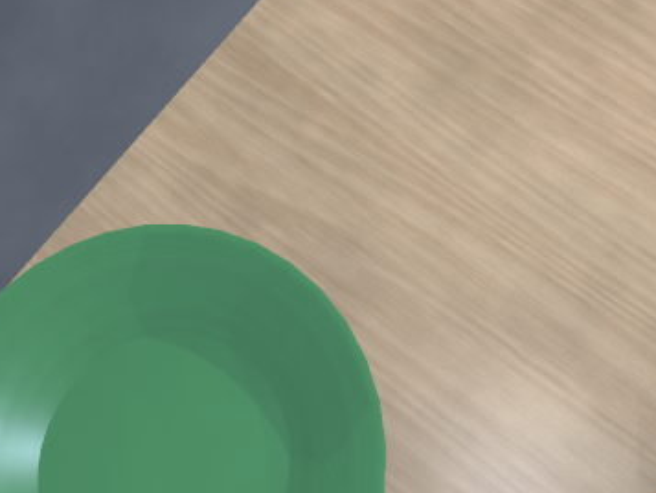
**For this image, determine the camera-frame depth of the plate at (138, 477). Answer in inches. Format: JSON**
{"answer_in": 10.0}

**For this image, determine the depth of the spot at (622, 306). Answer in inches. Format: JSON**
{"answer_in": 9.5}

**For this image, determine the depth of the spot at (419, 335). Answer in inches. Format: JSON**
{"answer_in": 10.0}

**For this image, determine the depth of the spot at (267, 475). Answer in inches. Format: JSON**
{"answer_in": 9.6}

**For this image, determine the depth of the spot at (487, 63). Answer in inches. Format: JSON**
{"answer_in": 11.3}

